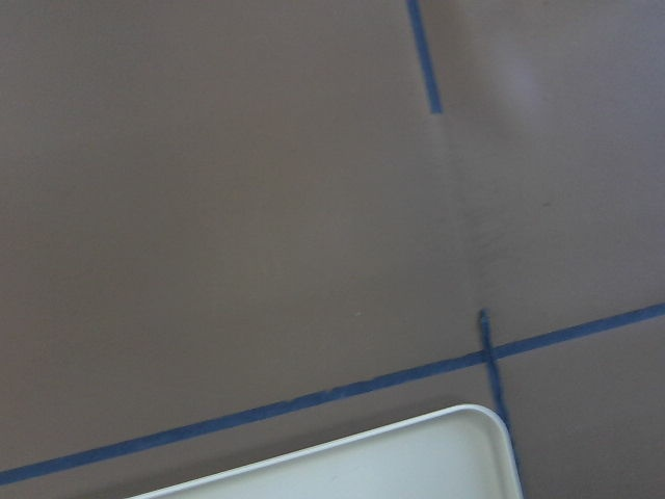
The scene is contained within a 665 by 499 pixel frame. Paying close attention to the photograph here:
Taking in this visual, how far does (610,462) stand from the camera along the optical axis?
41.5cm

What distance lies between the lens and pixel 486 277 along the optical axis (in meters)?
0.416

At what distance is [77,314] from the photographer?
372mm

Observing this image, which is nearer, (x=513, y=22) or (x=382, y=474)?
(x=382, y=474)

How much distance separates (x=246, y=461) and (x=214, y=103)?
0.289 meters

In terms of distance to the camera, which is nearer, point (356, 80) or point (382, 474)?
point (382, 474)

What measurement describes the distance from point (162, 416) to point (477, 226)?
11.84 inches

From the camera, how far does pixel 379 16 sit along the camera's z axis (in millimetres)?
425

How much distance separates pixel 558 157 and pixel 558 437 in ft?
0.802

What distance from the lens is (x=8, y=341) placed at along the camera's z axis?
0.364 metres

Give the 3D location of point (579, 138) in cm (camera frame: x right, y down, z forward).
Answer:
(22.4, -10.3, 43.9)

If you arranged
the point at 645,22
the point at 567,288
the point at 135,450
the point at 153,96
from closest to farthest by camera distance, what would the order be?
the point at 135,450 → the point at 153,96 → the point at 567,288 → the point at 645,22

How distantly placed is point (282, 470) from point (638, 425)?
31.1 cm

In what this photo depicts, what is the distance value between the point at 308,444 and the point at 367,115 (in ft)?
0.907

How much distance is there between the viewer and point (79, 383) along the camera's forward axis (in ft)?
1.207

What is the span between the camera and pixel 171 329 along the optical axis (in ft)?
1.246

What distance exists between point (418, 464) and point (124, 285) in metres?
0.274

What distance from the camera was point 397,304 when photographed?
1.327ft

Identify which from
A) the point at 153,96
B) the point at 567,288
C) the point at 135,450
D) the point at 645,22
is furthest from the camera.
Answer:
the point at 645,22

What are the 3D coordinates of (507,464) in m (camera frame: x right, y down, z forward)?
(0.145, 0.177, 0.402)

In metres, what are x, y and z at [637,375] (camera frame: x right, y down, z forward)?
(0.269, 0.109, 0.425)

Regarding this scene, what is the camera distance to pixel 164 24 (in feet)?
1.316
